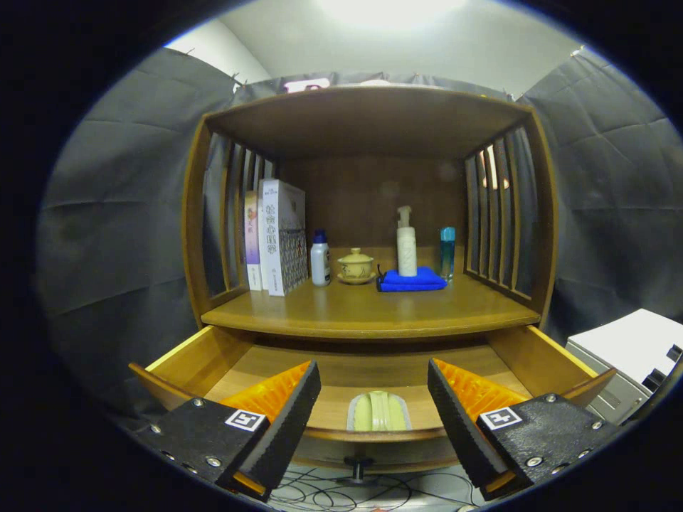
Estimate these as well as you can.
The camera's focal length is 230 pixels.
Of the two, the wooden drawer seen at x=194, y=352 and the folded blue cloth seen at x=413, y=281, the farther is the folded blue cloth.
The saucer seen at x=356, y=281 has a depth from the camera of 49.2 cm.
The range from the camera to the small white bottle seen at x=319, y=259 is 48.9 cm.
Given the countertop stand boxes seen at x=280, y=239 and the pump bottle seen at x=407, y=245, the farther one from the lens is the pump bottle.
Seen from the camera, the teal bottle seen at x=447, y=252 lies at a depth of 48.7 cm.
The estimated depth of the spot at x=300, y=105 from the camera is 29.8 cm.
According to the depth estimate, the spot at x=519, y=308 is 27.9 cm from the camera.
